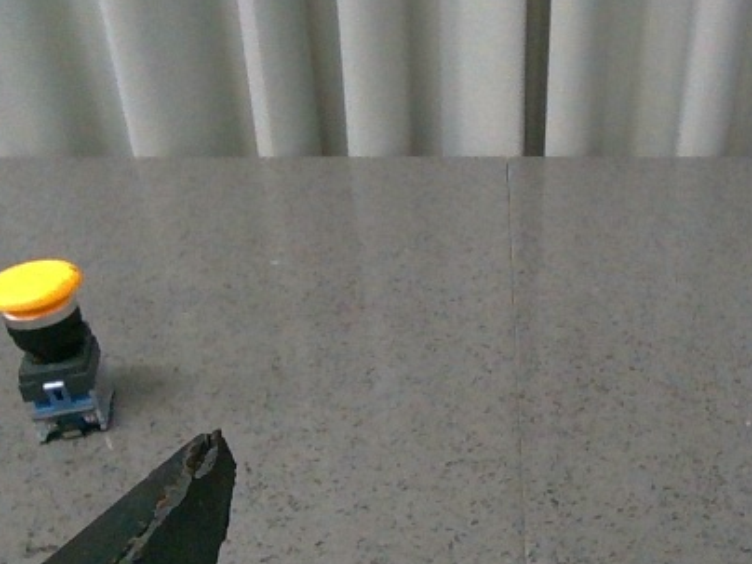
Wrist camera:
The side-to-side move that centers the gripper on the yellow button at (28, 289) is 186 mm to the left.
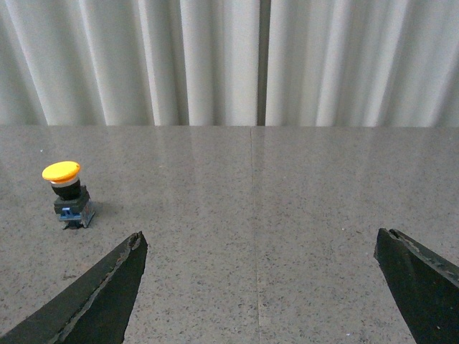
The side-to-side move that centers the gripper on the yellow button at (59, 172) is 197 mm to the left.
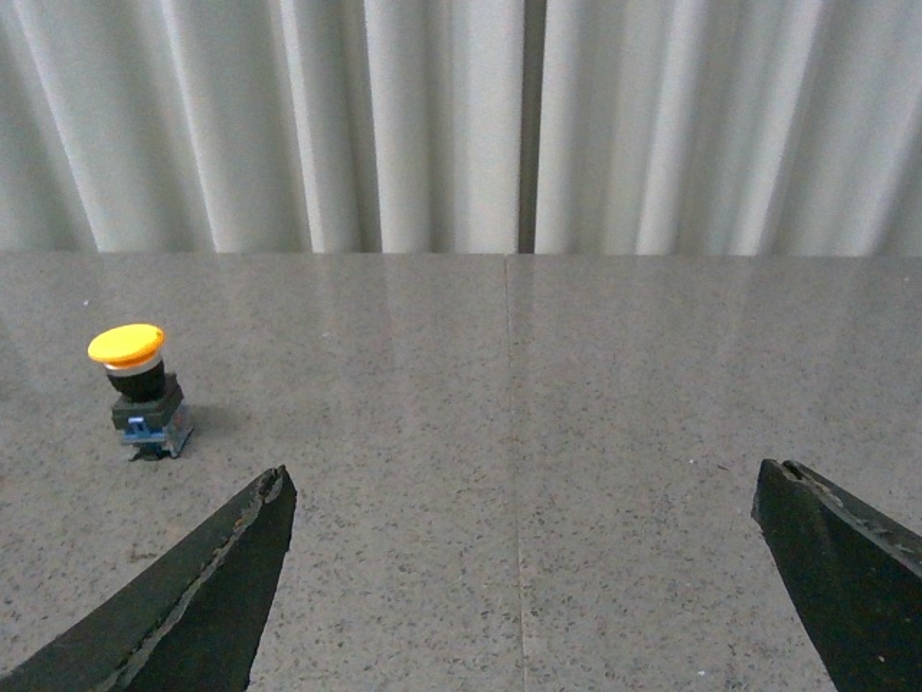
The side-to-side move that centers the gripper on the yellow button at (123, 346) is 195 mm to the left.
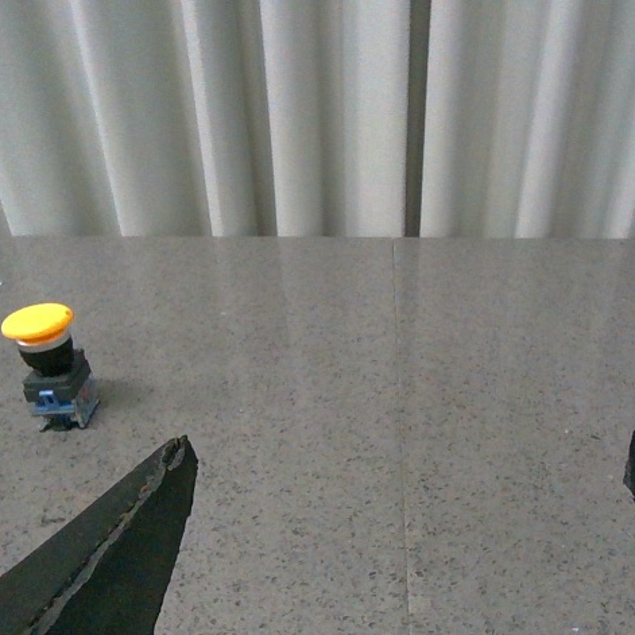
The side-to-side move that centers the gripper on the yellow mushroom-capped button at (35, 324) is 195 mm to the left.
